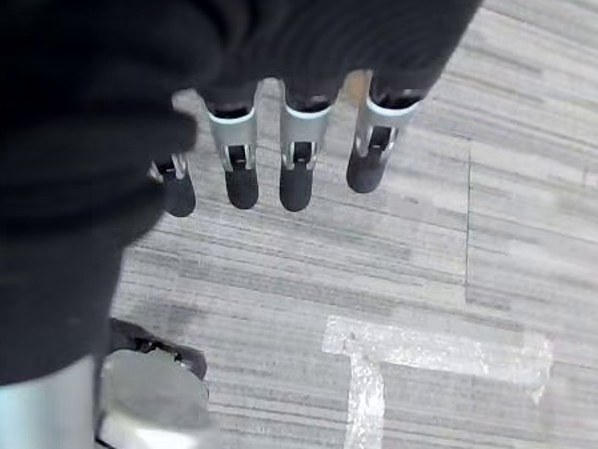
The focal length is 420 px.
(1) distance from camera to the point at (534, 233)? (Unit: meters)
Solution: 0.764 m
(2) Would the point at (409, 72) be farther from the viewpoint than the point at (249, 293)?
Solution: nope
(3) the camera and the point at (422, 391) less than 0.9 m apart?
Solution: yep
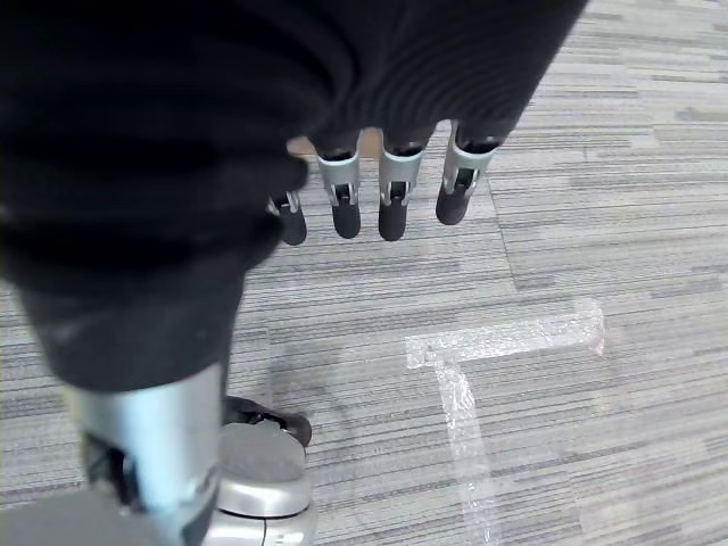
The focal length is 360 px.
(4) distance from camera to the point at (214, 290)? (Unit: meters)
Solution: 0.062 m
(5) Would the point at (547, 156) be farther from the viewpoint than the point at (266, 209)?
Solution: yep
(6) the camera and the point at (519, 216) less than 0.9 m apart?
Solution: yep
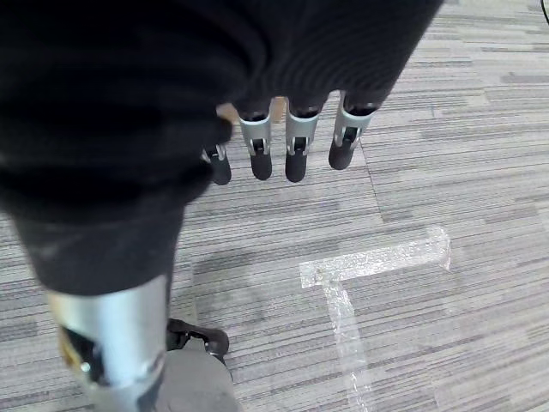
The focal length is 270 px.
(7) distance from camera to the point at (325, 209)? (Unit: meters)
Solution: 0.616 m
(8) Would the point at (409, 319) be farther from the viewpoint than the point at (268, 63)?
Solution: yep
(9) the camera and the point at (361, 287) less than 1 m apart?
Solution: yep
